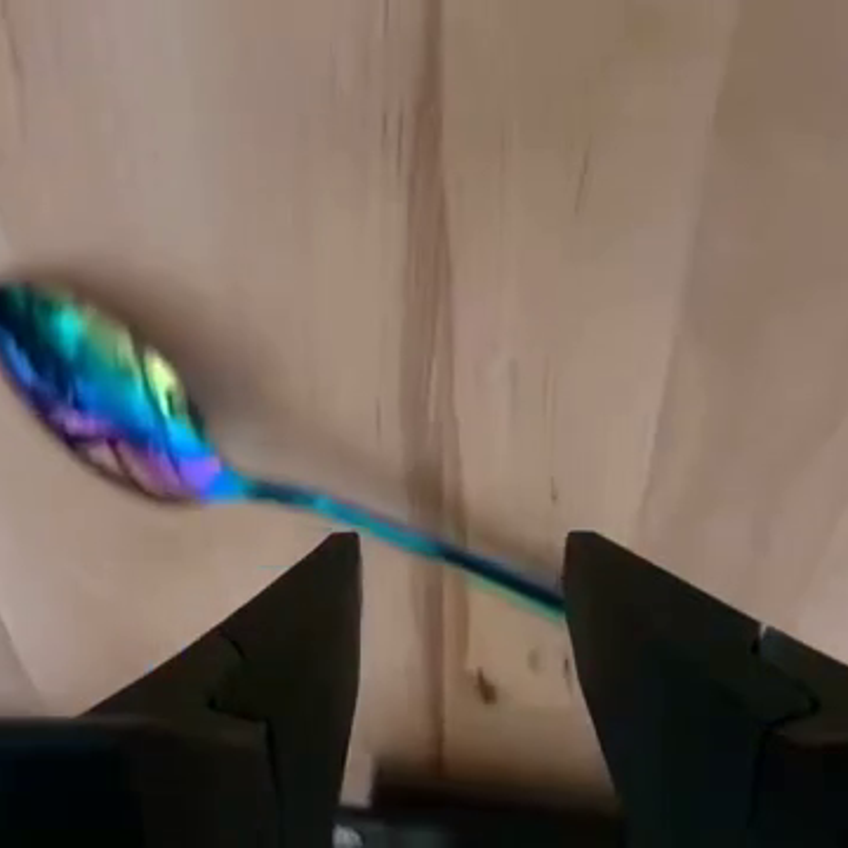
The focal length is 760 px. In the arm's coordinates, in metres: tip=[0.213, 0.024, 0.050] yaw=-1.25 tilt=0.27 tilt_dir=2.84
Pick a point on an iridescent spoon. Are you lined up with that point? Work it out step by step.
Iridescent spoon: pixel (95, 380)
Going straight down, the gripper lands at: (500, 363)
Error right in the picture ≈ -0.083 m
Error up in the picture ≈ -0.003 m
Picture right, in the arm's axes = (cos(yaw), sin(yaw)) = (cos(-1.25), sin(-1.25)) = (0.315, -0.949)
Picture up, in the arm's axes = (-sin(yaw), cos(yaw)) = (0.949, 0.315)
Move = error right × picture right + error up × picture up = -0.083 × (0.315, -0.949) + (-0.003) × (0.949, 0.315) = (-0.029, 0.078) m
Goal = tip + move = (0.213, 0.024) + (-0.029, 0.078) = (0.184, 0.102) m
Distance to move = √((-0.029)² + 0.078²) = 0.083 m
Lined up (within 0.02 m)? 0.083 ≥ 0.02, so no
